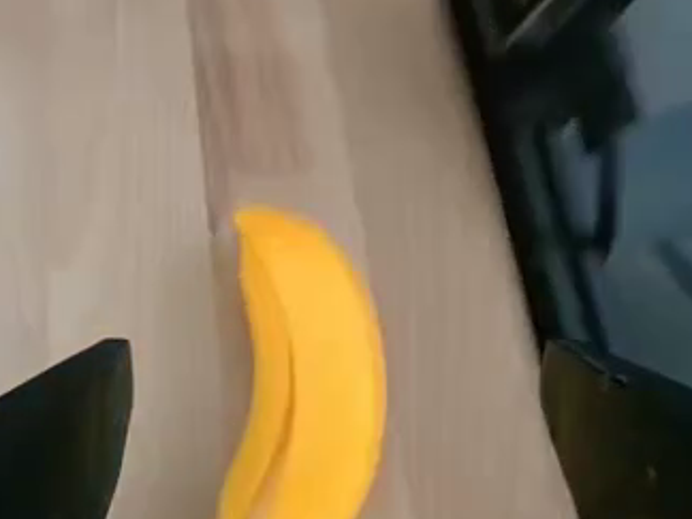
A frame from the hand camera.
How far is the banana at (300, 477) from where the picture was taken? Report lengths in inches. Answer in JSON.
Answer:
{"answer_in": 6}
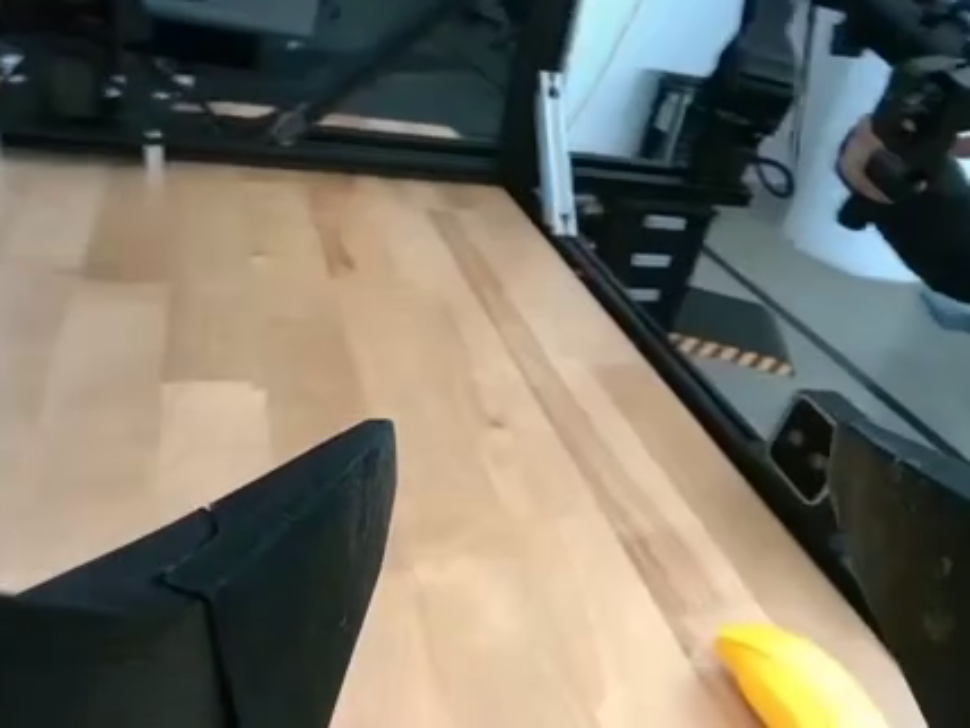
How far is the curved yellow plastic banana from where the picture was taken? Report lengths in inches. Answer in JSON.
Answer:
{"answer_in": 10}
